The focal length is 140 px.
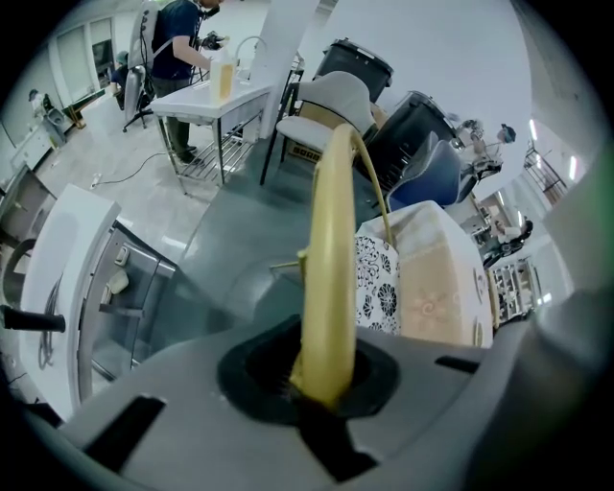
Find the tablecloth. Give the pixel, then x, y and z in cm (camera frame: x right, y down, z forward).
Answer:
(436, 288), at (34.0, 11.1, 28.9)

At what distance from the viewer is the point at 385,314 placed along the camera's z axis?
34.8cm

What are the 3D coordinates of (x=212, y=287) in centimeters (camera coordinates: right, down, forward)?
(-43.3, 19.8, 60.0)

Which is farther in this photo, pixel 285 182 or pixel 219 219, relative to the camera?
pixel 285 182

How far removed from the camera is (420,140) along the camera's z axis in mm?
954

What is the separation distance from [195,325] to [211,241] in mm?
421

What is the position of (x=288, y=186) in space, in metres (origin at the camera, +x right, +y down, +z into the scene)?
(-0.117, -0.425, 0.993)

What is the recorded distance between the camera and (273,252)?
769 millimetres

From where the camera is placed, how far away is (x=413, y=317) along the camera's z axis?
1.099 feet

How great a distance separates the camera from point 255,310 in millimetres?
628

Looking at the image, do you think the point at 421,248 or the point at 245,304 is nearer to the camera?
the point at 421,248

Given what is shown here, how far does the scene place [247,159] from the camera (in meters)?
0.995

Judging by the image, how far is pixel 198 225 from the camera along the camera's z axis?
0.690 metres

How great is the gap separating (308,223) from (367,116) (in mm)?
753

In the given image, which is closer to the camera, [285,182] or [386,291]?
[386,291]

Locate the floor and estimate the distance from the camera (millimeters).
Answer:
(230,239), 720 millimeters

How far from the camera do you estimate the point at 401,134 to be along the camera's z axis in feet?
3.331

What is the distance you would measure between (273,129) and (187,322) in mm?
1049

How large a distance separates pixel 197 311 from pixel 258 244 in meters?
0.450

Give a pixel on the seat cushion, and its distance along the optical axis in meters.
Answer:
[375,284], 0.365 meters
